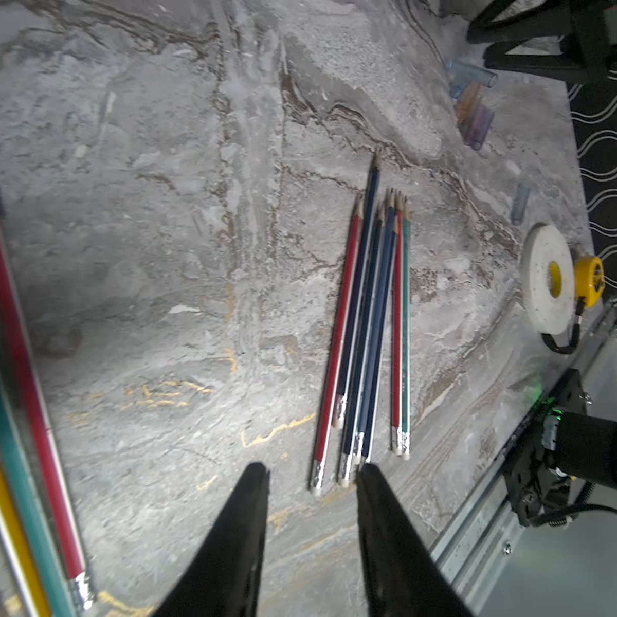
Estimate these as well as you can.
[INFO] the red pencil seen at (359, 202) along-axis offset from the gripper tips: 0.182 metres.
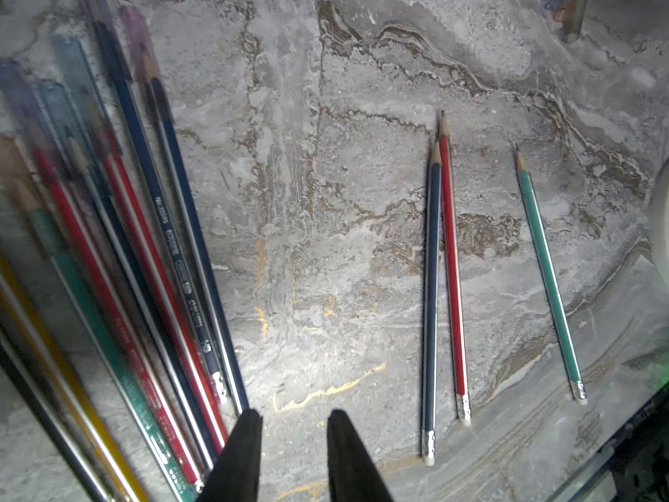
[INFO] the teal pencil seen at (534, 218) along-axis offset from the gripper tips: 0.145 metres.
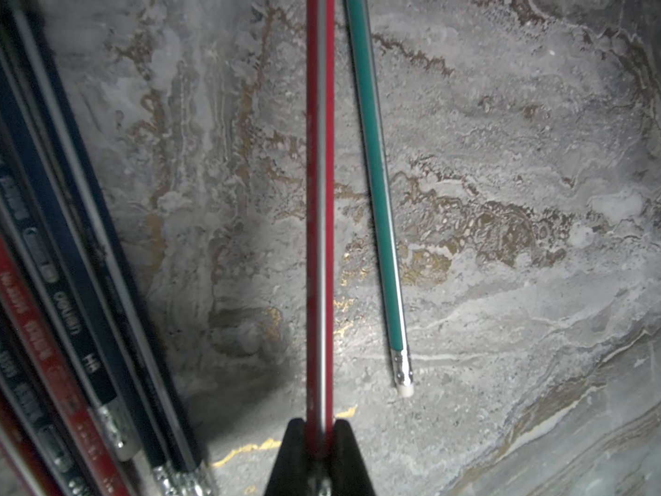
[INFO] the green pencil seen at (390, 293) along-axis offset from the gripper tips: 0.043 metres.
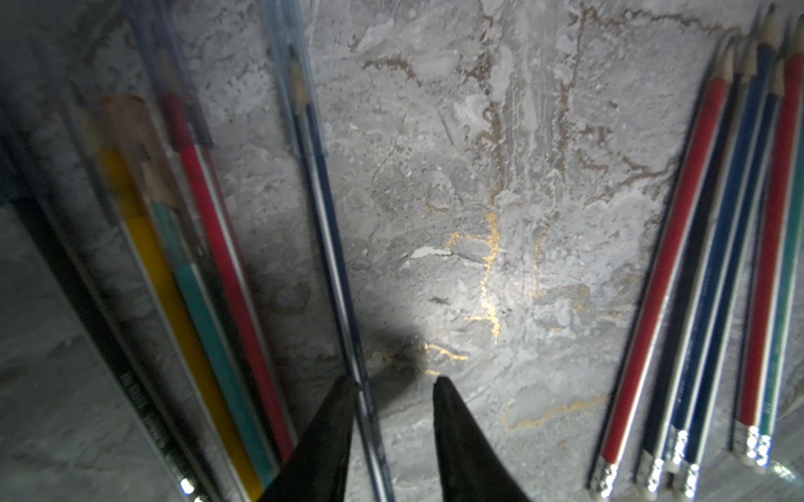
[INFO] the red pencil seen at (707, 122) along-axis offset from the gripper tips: 0.054 metres.
